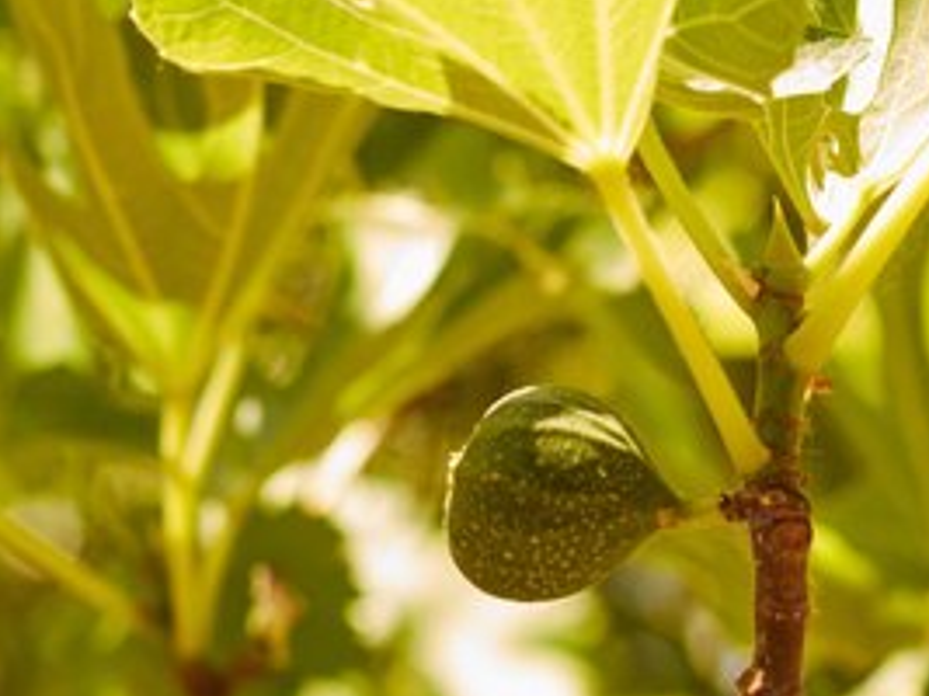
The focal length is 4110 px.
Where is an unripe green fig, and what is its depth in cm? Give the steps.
Location: (551, 495)
Edge pixels: (450, 555), (638, 443)
Size in the image = sqrt((638 - 450)^2 + (555 - 443)^2) = 219 px
Actual size ≈ 3.6 cm
Depth = focal length * actual size / size in the image = 4110 * 3.6 / 219 = 67.6 cm
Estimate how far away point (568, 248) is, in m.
1.052
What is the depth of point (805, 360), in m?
0.685
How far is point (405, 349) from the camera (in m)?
1.010
